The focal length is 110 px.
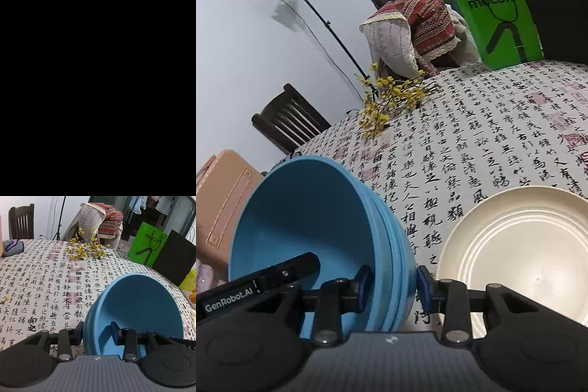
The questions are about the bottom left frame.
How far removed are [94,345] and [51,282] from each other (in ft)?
1.135

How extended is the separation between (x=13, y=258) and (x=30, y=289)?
25.3 centimetres

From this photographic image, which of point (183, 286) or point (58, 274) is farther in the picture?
point (183, 286)

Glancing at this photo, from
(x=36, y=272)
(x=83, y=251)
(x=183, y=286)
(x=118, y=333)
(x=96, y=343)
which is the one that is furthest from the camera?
(x=183, y=286)

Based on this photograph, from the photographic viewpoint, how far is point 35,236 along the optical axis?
1.228m

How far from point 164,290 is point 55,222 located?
190.0cm

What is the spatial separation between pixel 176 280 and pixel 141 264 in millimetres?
300

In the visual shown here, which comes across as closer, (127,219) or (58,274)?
(58,274)

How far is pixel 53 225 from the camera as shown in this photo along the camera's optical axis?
4.894 feet

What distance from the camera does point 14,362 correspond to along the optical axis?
4.2cm

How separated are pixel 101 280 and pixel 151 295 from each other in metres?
0.305

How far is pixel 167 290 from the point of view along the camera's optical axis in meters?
0.154

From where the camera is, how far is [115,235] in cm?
115.4

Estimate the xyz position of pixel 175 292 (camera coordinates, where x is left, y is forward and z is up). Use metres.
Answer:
(-0.512, 0.620, 0.015)

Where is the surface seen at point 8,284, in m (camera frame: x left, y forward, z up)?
(0.323, 0.309, 0.036)

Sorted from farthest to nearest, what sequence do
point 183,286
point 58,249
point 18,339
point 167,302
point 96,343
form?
1. point 183,286
2. point 58,249
3. point 18,339
4. point 167,302
5. point 96,343

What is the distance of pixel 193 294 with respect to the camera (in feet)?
1.878

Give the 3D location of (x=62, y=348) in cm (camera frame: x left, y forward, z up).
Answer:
(2.4, 6.8, -3.7)

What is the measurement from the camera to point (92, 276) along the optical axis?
0.465 meters

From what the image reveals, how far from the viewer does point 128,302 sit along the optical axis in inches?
7.12

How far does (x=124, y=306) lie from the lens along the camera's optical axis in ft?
0.595

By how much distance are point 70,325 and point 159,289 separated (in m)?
0.233
